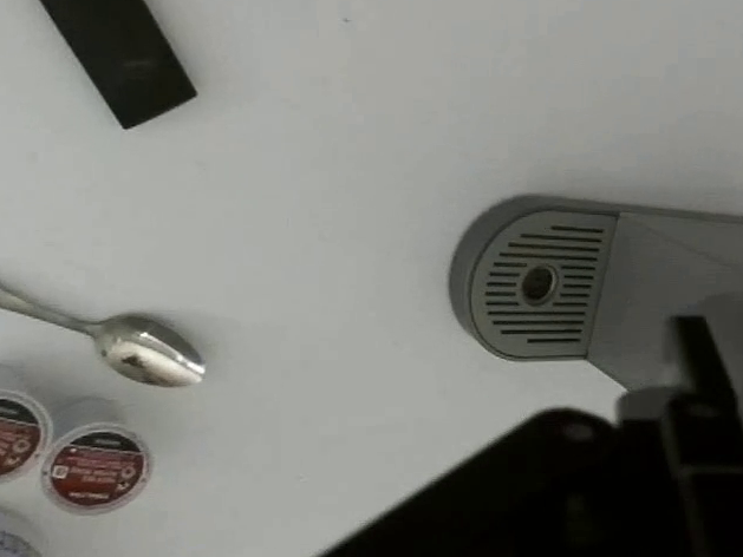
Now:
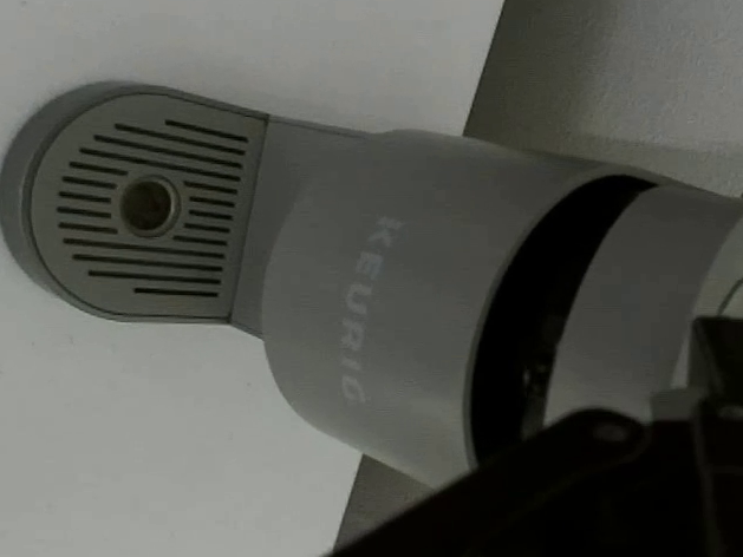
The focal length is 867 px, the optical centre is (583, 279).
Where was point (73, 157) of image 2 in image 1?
[496, 259]
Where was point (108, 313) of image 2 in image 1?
[512, 356]
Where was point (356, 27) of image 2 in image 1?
[685, 127]
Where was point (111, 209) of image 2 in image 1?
[516, 290]
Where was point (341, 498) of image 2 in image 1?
hidden
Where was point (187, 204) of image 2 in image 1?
[562, 280]
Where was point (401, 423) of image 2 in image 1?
hidden
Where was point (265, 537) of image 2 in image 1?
hidden
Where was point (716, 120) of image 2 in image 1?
out of view
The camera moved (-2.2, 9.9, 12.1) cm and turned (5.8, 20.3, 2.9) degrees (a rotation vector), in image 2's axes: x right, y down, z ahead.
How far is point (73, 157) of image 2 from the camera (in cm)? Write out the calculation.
Same point in image 1: (496, 259)
Lens distortion: small
Without the rotation = (496, 259) rotated by (-5.8, -20.3, -2.9) degrees = (160, 364)
Parallax in y = 364 − 157 = 207 px
Pixels from centre = 364 − 279 = 85 px
Depth = (focal length × move down − pixels from centre × move ahead) / parallax = (867 × 9.9 − 85 × 12.1) / 207 = (8583.3 − 1028.5) / 207 = 7554.8 / 207 = 36.5 cm
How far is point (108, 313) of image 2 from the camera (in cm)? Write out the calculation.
Same point in image 1: (512, 356)
Lens distortion: small
Without the rotation = (512, 356) rotated by (-5.8, -20.3, -2.9) degrees = (182, 471)
Parallax in y = 471 − 313 = 158 px
Pixels from centre = 471 − 279 = 192 px
Depth = (focal length × move down − pixels from centre × move ahead) / parallax = (867 × 9.9 − 192 × 12.1) / 158 = (8583.3 − 2323.2) / 158 = 6260.1 / 158 = 39.6 cm
